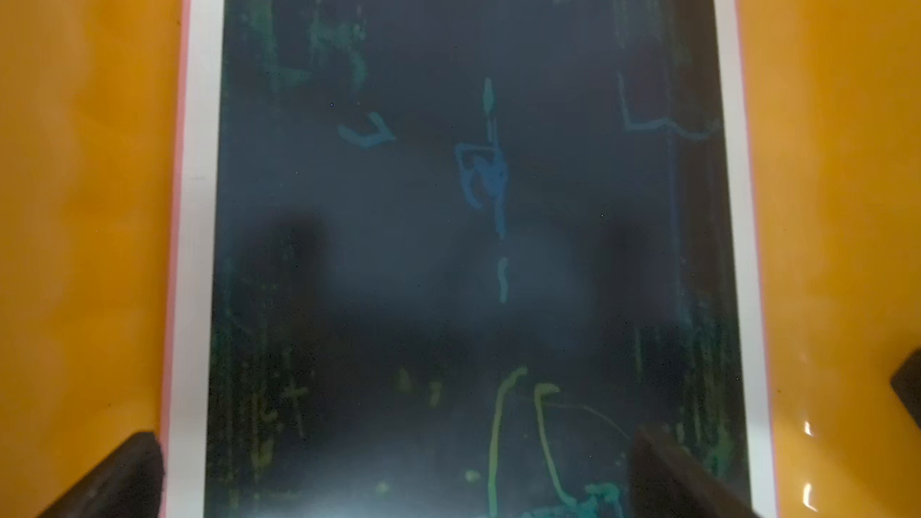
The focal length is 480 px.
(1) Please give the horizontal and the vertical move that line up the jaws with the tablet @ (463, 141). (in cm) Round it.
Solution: Translate 2 cm right and 3 cm up.
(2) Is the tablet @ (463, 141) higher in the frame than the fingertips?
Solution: Yes.
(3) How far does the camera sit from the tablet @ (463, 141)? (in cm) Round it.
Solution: Somewhere near 14 cm.
